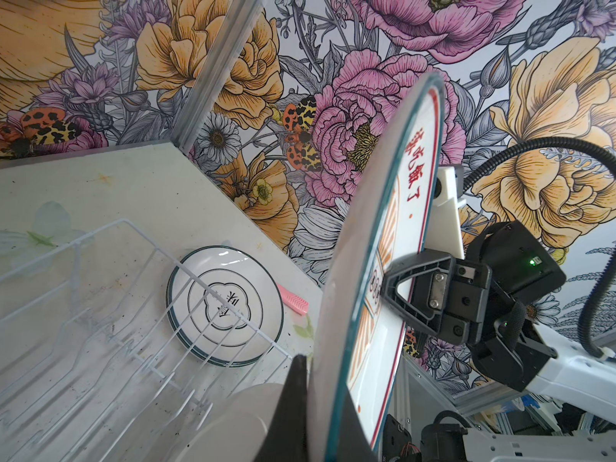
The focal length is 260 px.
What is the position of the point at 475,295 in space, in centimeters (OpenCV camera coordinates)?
(13.9, 4.9, 21.2)

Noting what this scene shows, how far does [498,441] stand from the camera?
0.373 metres

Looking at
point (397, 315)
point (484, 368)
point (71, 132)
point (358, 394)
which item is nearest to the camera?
point (358, 394)

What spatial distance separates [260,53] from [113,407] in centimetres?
60.9

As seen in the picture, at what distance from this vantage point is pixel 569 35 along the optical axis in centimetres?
40.2

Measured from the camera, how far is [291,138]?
0.607 m

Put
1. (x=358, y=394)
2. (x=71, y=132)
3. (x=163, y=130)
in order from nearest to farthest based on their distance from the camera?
(x=358, y=394) < (x=71, y=132) < (x=163, y=130)

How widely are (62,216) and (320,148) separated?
0.463m

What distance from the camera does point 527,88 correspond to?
44.3 centimetres

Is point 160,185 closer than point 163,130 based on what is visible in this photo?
Yes

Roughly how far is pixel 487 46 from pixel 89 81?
0.661 metres

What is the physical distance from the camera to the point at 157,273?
0.412 meters

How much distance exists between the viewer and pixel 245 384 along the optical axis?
38.9 cm

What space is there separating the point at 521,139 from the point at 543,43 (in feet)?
0.477

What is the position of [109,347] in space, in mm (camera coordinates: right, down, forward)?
(-237, 131, 324)

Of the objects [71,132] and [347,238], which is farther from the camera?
[71,132]

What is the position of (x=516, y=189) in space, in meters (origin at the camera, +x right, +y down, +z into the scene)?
(0.422, -0.078, 0.509)

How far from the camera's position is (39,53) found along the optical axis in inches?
12.93

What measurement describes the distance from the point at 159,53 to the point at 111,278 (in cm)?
37.1

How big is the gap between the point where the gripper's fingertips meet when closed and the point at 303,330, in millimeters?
451

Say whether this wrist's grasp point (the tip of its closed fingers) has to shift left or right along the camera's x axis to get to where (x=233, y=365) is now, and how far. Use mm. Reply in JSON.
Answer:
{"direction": "left", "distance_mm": 105}

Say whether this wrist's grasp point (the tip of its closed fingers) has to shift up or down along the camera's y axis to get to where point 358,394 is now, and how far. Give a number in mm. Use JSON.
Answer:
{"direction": "down", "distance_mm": 41}

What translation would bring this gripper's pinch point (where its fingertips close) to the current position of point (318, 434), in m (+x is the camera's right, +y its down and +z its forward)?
(0.000, -0.003, -0.033)

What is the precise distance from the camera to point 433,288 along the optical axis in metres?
0.214

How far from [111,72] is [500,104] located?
675 mm

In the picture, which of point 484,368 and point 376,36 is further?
point 376,36

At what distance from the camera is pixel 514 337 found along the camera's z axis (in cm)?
26.4
